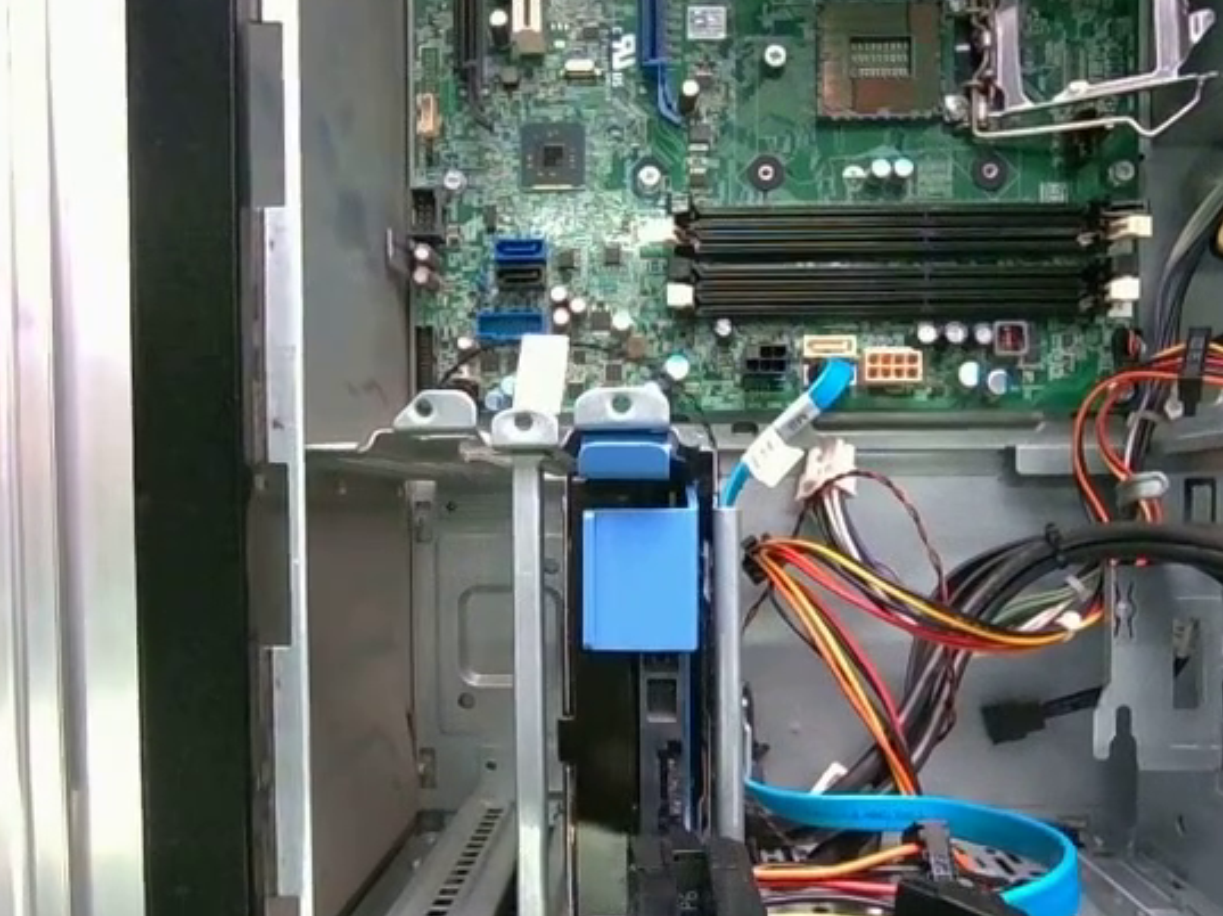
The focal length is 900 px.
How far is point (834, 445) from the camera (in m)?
0.307
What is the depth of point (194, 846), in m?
0.153
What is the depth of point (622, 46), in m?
0.303
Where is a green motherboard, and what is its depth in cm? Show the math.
Pixel: (606, 119)
Edges: (413, 193), (1135, 193)
Size in pixels = 1135 - 413 = 722 px
Actual size: about 24.1 cm
Distance from the camera = focal length * actual size / size in pixels = 900 * 24.1 / 722 = 30.0 cm
